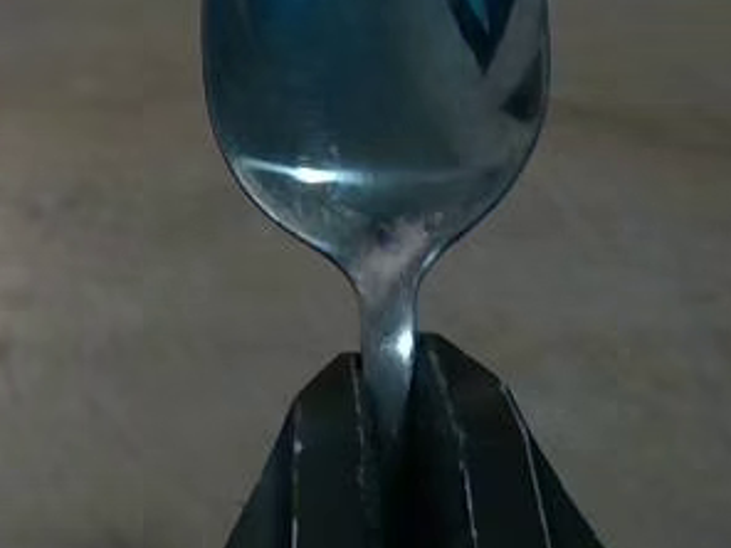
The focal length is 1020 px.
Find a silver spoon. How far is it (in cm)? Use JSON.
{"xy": [376, 11], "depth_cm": 12.0}
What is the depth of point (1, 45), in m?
0.291
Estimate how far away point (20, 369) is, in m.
0.196
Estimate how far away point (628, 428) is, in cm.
19.9
